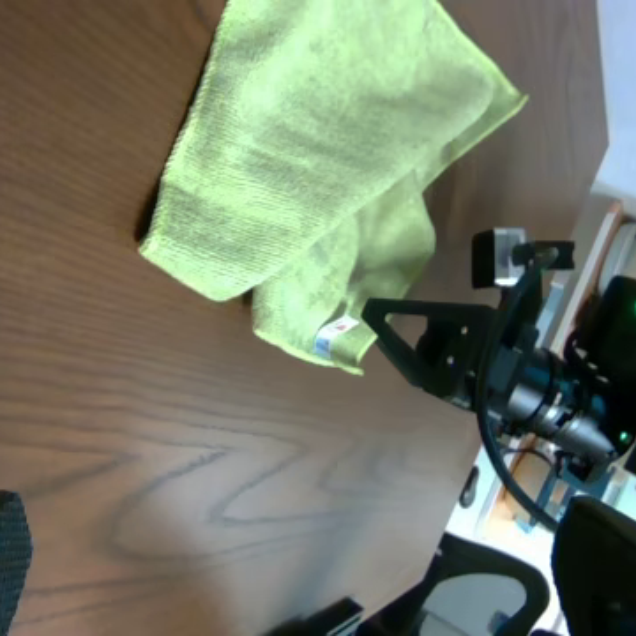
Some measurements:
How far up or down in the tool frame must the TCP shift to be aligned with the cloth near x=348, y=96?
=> Move 43 mm up.
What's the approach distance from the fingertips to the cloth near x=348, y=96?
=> Roughly 277 mm ahead of the tips.
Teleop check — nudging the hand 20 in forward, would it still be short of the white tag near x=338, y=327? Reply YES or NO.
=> NO
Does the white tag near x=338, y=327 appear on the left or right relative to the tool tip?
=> My answer: right.
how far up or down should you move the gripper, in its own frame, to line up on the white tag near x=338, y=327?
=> It's 100 mm down in the gripper's frame.
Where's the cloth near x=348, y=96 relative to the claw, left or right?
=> The cloth near x=348, y=96? right.
